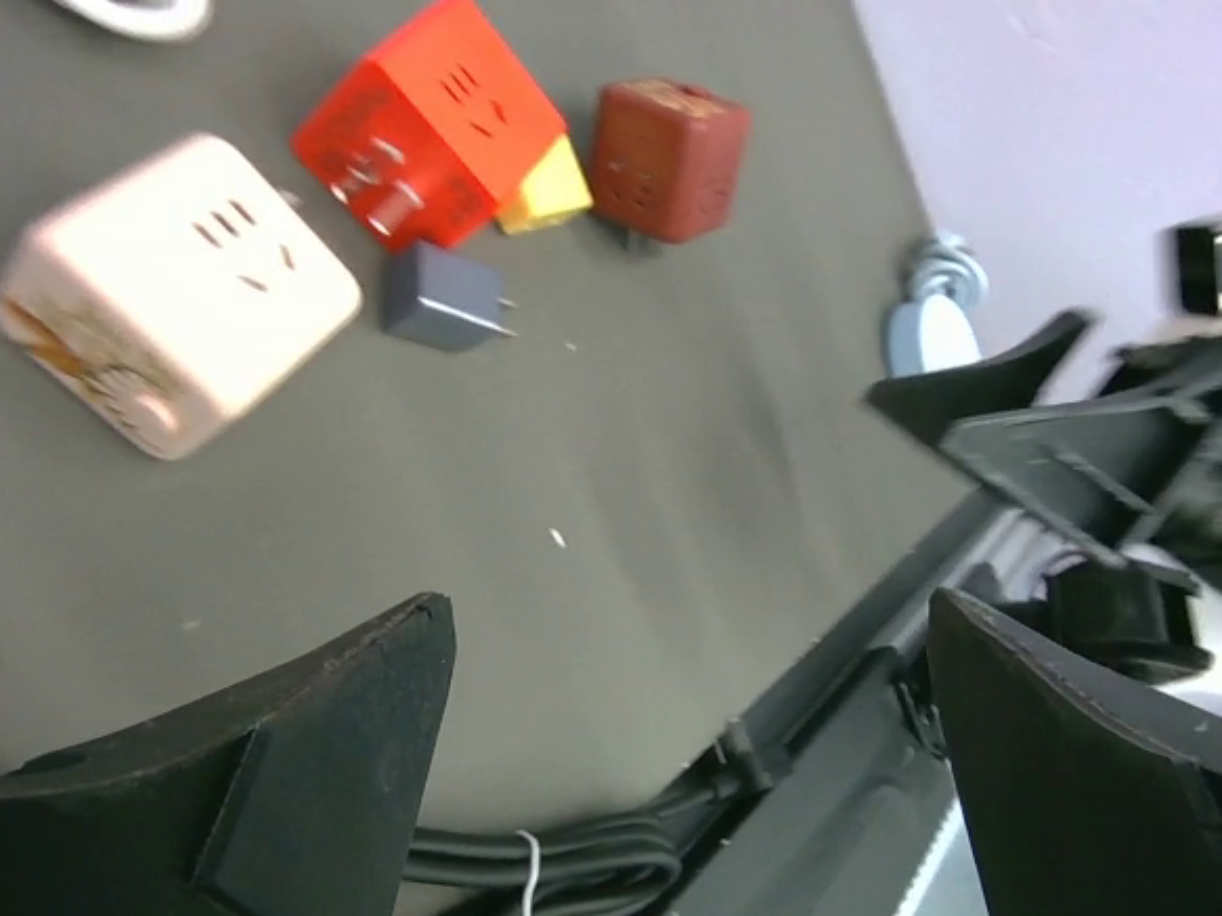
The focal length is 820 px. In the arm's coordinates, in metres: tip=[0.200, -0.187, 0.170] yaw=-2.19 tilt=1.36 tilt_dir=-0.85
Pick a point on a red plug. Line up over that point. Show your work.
Red plug: pixel (434, 126)
Spot straight below the gripper: (309, 699)
Gap right in the picture ≈ -0.019 m (as if seen from straight overhead; perspective puts the point's pixel right of the landing spot)
Gap up in the picture ≈ 0.170 m
Picture right, in the arm's axes = (cos(yaw), sin(yaw)) = (cos(-2.19), sin(-2.19)) = (-0.580, -0.814)
Picture up, in the arm's axes = (-sin(yaw), cos(yaw)) = (0.814, -0.580)
Move = gap right * picture right + gap up * picture up = -0.019 * (-0.580, -0.814) + 0.170 * (0.814, -0.580) = (0.149, -0.083) m
Target = tip + move = (0.200, -0.187) + (0.149, -0.083) = (0.349, -0.270) m
Distance to move = sqrt(0.149^2 + (-0.083)^2) = 0.171 m
Already lined up (within 0.02 m)? 0.171 >= 0.02, so no
